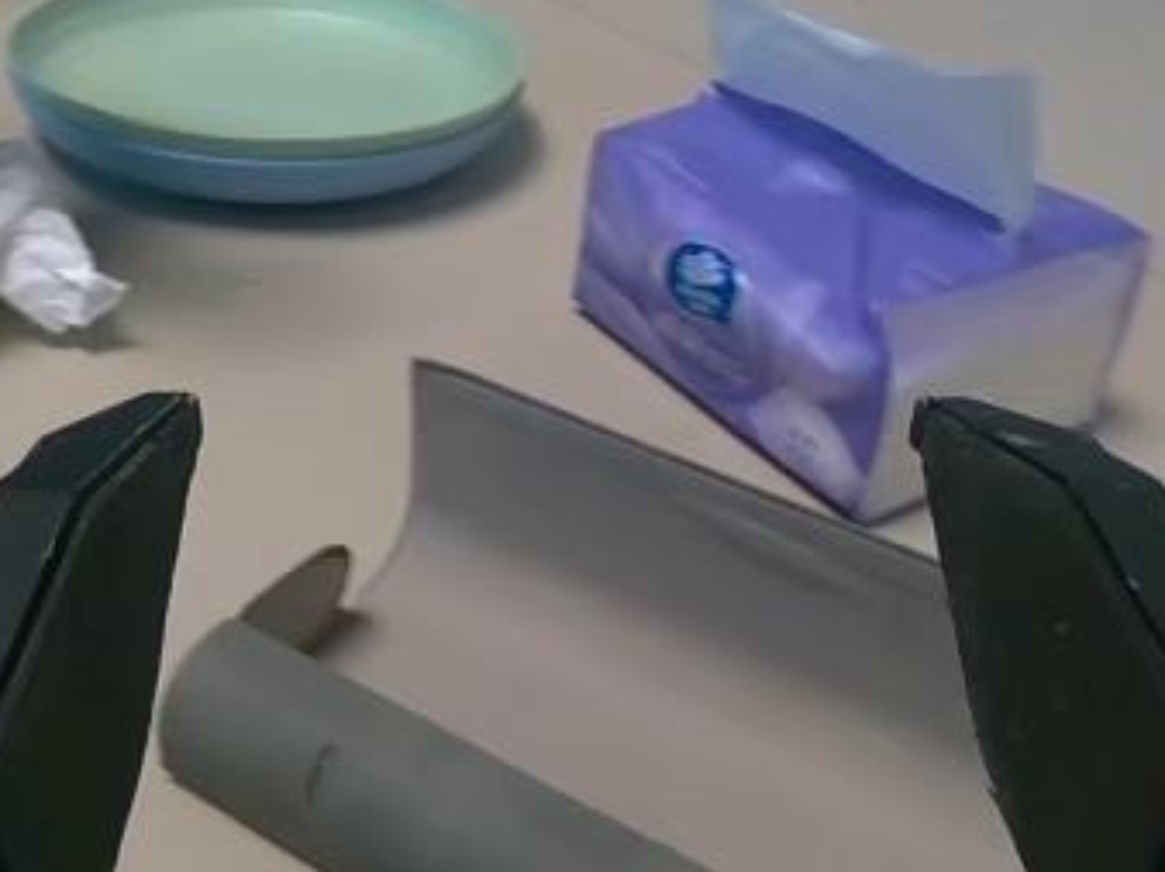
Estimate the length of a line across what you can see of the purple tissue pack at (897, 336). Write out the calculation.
Physical span ≈ 14.4 cm
Opposite edges: (584, 239), (1098, 399)
Span in pixels = √((1098 − 584)² + (399 − 239)²) = 538 px
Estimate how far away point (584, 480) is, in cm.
27.0
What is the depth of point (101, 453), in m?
0.11
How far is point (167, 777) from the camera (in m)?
0.25
